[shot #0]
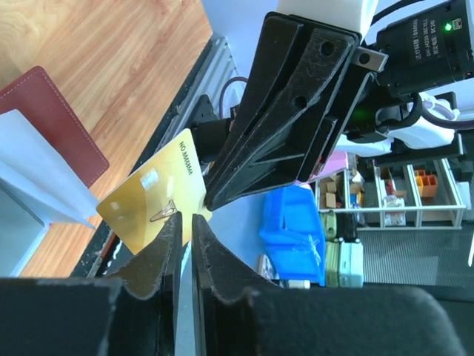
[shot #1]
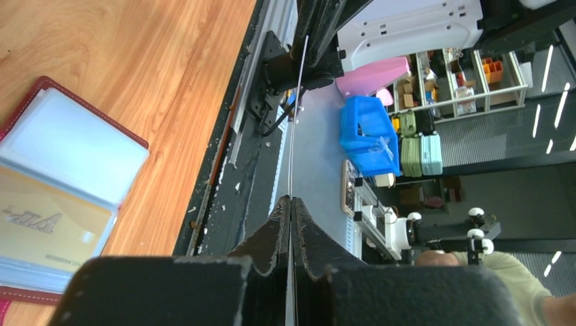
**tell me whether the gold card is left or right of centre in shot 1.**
Left.

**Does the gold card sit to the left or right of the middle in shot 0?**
Left.

